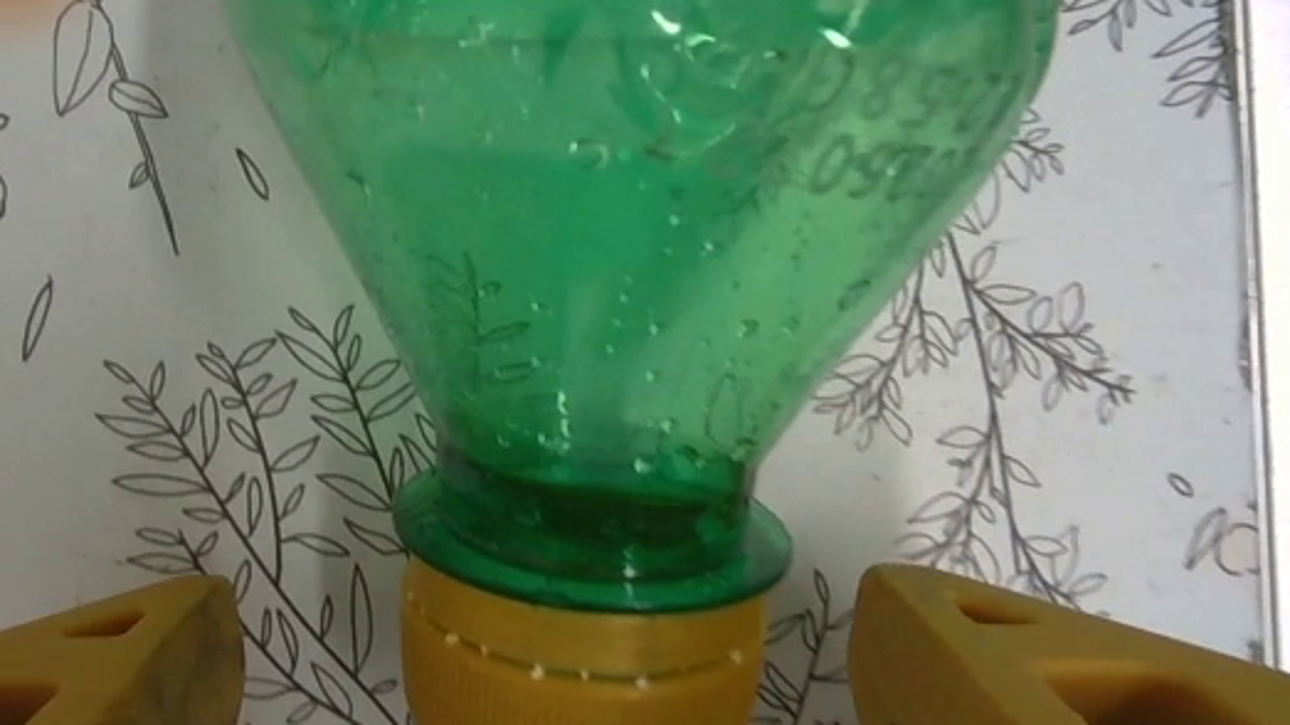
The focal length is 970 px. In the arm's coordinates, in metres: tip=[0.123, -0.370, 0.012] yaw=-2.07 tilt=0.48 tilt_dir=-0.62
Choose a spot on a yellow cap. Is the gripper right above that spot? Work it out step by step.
Yellow cap: at (583, 691)
Spot straight below the gripper: (546, 621)
Error right in the image ≈ 0.001 m
Error up in the image ≈ 0.003 m
Image right, in the arm's axes = (cos(yaw), sin(yaw)) = (cos(-2.07), sin(-2.07)) = (-0.479, -0.878)
Image up, in the arm's axes = (-sin(yaw), cos(yaw)) = (0.878, -0.479)
Move = error right * image right + error up * image up = 0.001 * (-0.479, -0.878) + 0.003 * (0.878, -0.479) = (0.002, -0.002) m
Goal = tip + move = (0.123, -0.370) + (0.002, -0.002) = (0.125, -0.372) m
Distance to move = sqrt(0.002^2 + (-0.002)^2) = 0.003 m
Lined up (within 0.02 m)? 0.003 < 0.02, so yes
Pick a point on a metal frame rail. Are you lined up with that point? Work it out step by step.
Metal frame rail: at (1278, 163)
Spot straight below the gripper: (546, 621)
Error right in the image ≈ 0.082 m
Error up in the image ≈ 0.045 m
Image right, in the arm's axes = (cos(yaw), sin(yaw)) = (cos(-2.07), sin(-2.07)) = (-0.479, -0.878)
Image up, in the arm's axes = (-sin(yaw), cos(yaw)) = (0.878, -0.479)
Move = error right * image right + error up * image up = 0.082 * (-0.479, -0.878) + 0.045 * (0.878, -0.479) = (0.000, -0.094) m
Goal = tip + move = (0.123, -0.370) + (0.000, -0.094) = (0.123, -0.464) m
Distance to move = sqrt(0.000^2 + (-0.094)^2) = 0.094 m
Lined up (within 0.02 m)? 0.094 >= 0.02, so no
